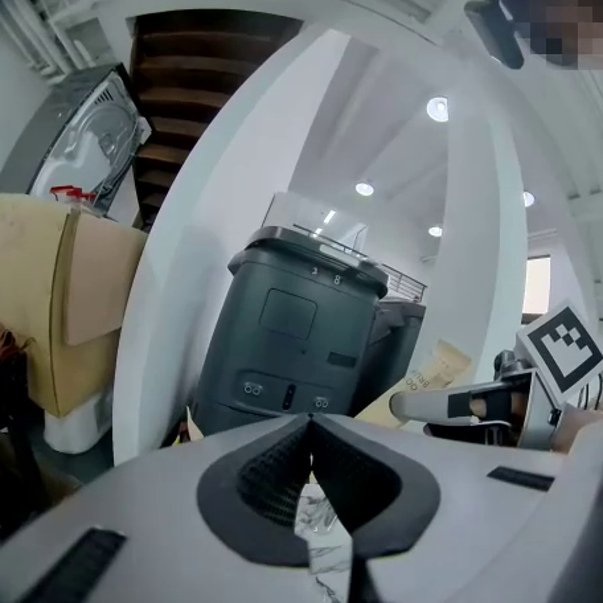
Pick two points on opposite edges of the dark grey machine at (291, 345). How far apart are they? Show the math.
True size: about 50.3 cm
Endpoints: (218, 322), (360, 367)
Apparent size = sqrt((360 - 218)^2 + (367 - 322)^2) = 149 px
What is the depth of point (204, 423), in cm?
56.3
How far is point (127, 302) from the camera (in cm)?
41.8
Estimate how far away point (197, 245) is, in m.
0.550
